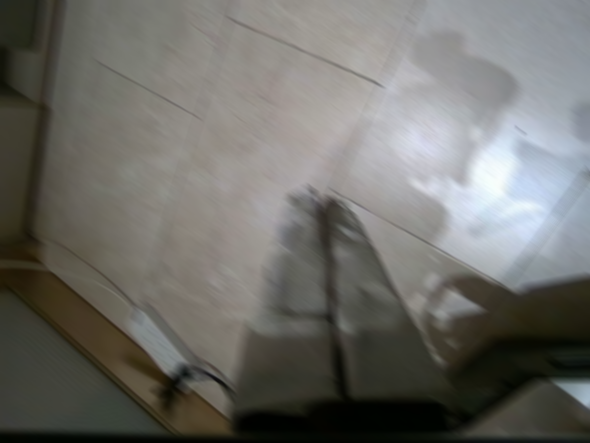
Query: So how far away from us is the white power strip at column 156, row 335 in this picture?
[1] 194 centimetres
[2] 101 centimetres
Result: 2
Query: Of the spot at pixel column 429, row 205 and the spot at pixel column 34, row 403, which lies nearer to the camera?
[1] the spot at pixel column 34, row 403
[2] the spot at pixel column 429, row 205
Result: 2
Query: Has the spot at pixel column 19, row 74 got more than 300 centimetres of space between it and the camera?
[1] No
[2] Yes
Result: 1
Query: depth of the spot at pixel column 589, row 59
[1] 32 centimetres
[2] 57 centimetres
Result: 2
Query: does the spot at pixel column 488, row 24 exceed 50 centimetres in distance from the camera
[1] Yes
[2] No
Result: 1
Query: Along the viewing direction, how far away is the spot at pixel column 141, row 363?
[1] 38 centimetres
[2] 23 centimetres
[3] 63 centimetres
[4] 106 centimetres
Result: 4
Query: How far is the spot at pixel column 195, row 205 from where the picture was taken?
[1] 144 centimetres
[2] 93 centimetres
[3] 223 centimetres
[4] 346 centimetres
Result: 2
